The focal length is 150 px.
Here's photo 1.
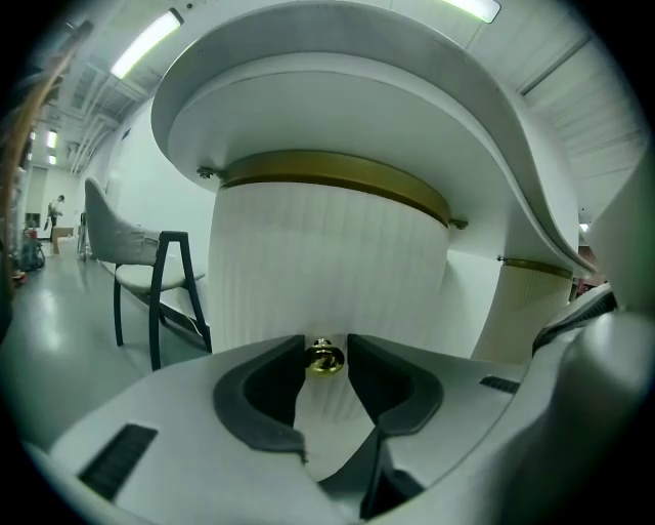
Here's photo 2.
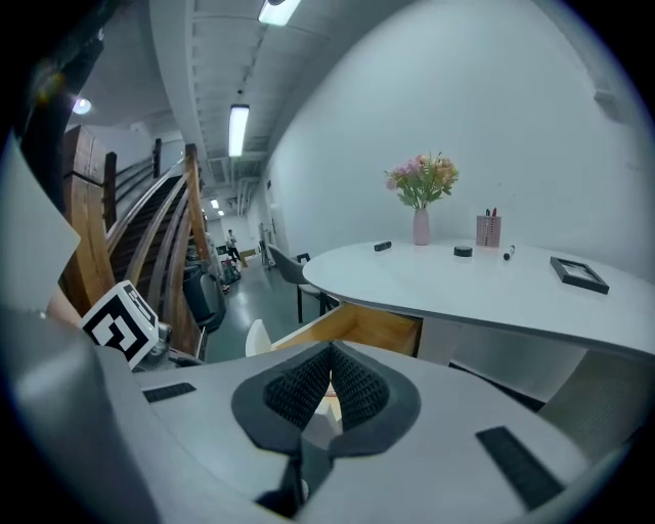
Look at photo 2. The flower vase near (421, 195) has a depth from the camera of 47.3cm.
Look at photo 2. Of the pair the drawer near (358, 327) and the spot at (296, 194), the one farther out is the spot at (296, 194).
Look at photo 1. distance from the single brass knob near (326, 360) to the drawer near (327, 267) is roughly 6.4cm
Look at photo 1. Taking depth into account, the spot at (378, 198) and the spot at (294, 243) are 6.8cm apart.
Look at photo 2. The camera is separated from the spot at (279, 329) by 143.9cm.
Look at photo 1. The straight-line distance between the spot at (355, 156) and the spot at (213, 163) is 14.4cm.
